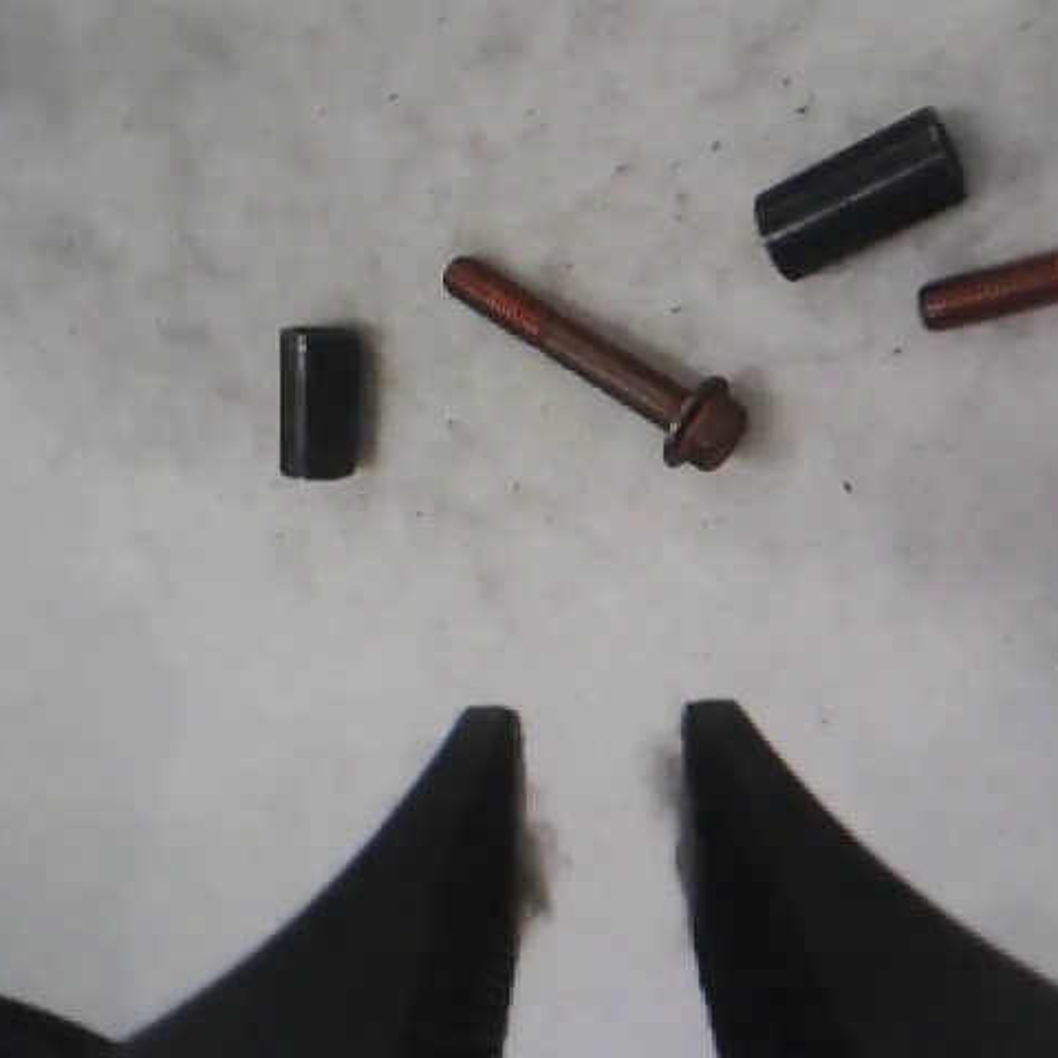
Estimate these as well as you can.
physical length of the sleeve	4 cm
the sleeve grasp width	2 cm
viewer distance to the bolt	22 cm
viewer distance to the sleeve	25 cm
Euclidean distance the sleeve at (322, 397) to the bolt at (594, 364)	7 cm
